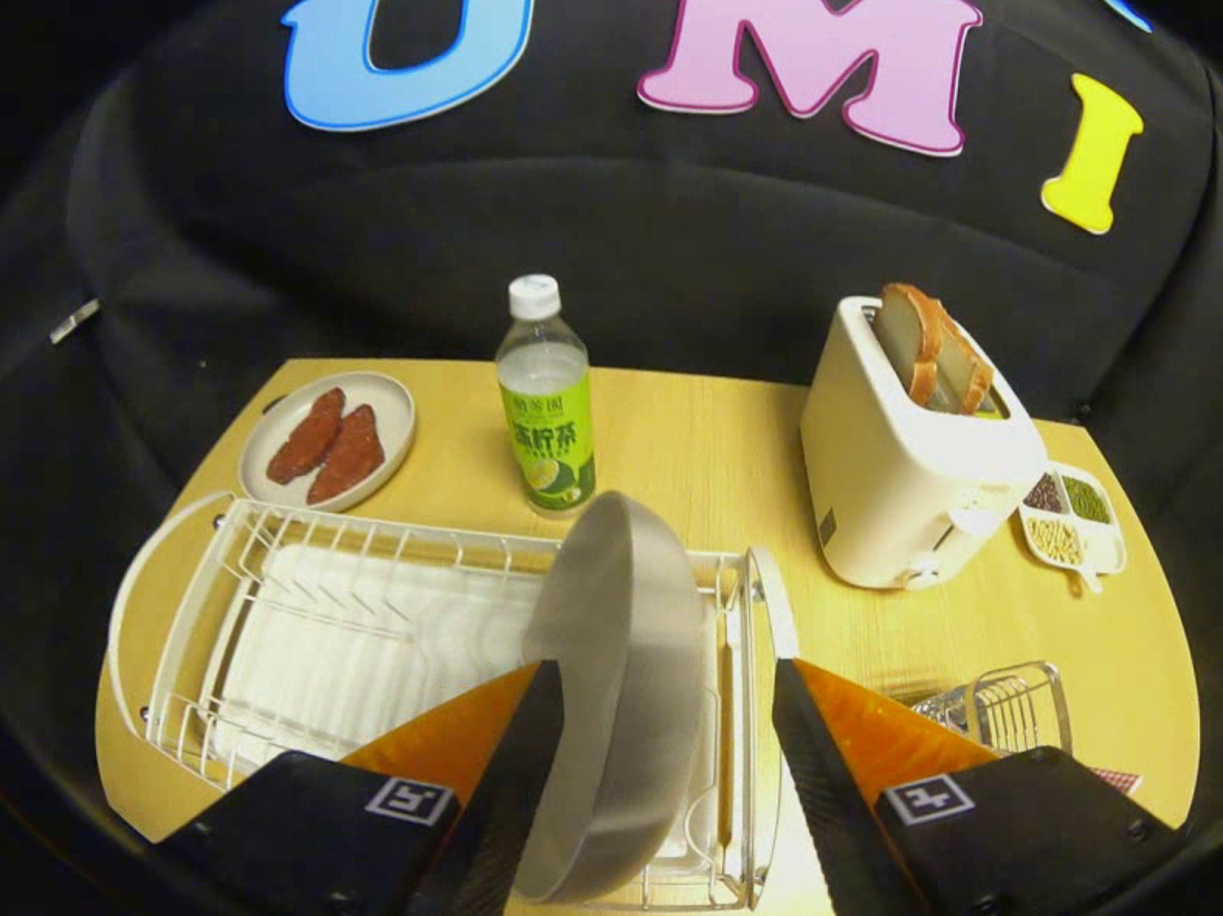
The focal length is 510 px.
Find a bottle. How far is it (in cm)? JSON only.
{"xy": [546, 397], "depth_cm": 28.1}
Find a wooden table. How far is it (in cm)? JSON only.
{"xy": [729, 436], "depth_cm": 45.1}
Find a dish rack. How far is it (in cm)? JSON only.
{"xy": [292, 637], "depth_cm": 26.6}
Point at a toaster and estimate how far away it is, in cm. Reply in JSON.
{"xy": [913, 459], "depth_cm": 26.0}
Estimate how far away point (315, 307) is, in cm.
47.3
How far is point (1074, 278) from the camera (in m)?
0.476
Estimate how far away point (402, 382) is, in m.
0.473
